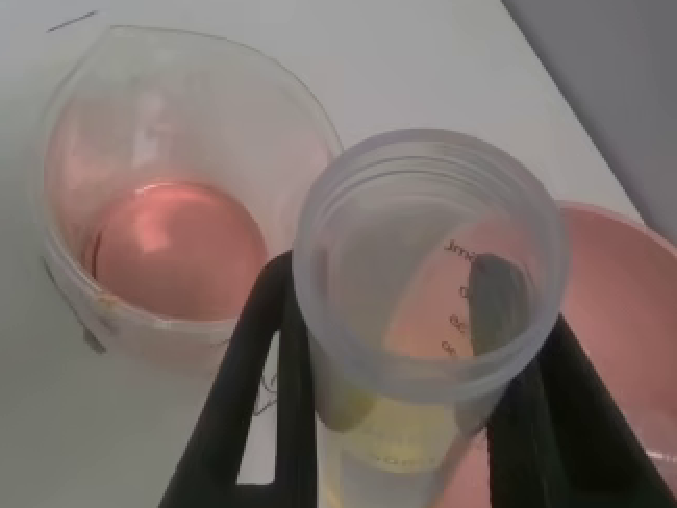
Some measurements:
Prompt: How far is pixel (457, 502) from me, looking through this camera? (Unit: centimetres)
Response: About 27.0 cm.

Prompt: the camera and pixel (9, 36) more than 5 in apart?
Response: Yes.

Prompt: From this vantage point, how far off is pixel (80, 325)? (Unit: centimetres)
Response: About 25.4 cm.

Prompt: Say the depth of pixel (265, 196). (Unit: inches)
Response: About 11.3 in.

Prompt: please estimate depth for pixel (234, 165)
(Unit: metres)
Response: About 0.282 m.

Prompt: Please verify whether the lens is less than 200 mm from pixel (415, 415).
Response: Yes.

